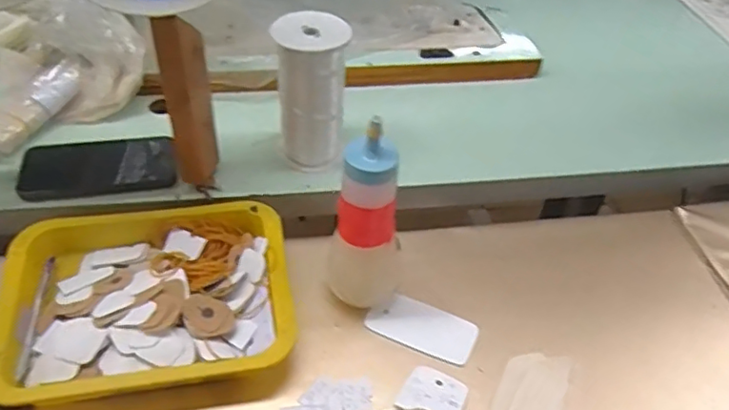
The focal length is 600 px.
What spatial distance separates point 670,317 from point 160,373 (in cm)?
48.5

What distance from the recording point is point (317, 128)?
2.167 feet

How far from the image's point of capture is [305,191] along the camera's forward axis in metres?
0.660

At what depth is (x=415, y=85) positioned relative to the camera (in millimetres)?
813

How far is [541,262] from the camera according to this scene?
0.633 meters

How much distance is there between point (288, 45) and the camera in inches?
22.62

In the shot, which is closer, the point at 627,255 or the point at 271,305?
the point at 271,305

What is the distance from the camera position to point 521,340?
0.564 meters

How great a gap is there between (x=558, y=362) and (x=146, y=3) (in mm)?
478

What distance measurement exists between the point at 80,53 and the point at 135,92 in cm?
8.2

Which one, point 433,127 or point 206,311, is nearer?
point 206,311

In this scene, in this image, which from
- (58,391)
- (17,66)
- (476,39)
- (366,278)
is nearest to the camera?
(58,391)

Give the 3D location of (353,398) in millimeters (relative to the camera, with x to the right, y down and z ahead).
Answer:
(-10, 168, 514)

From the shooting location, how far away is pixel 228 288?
557 millimetres

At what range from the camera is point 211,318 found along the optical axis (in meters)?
0.536

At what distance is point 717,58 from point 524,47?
1.072 feet

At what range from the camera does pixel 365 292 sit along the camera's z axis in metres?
0.595

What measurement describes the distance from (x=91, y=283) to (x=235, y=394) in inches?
7.30

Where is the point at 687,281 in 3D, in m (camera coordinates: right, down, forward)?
(0.335, 0.080, 0.624)

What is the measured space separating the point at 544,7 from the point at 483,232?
492 millimetres

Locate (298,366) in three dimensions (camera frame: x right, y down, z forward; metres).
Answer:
(-0.060, 0.148, 0.540)

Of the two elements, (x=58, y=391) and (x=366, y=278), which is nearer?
(x=58, y=391)

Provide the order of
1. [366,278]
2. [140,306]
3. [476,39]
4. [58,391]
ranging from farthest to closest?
[476,39] → [366,278] → [140,306] → [58,391]
